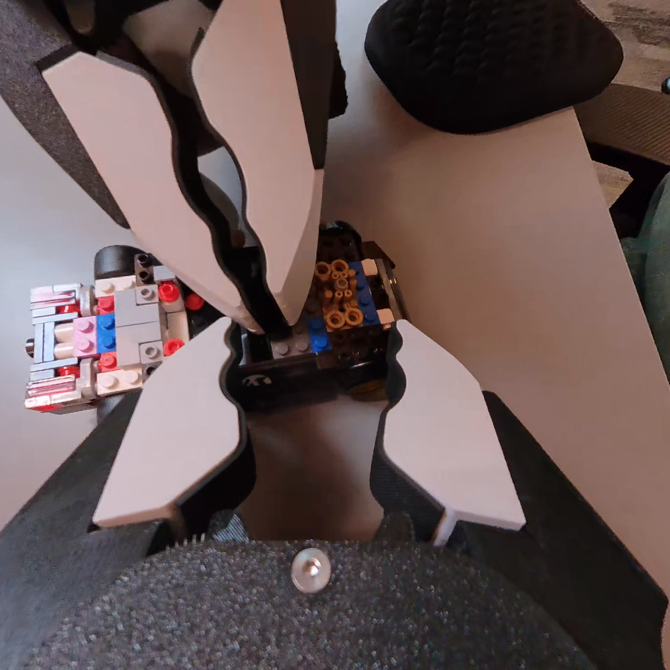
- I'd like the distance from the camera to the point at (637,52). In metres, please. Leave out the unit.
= 1.657
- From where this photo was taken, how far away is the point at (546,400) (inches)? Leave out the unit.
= 6.6
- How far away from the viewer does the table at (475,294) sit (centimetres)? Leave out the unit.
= 18.5
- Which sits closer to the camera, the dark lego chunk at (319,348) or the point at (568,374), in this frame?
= dark lego chunk at (319,348)
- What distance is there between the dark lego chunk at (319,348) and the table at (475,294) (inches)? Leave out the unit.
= 4.0
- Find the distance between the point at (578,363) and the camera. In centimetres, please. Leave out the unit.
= 17.8
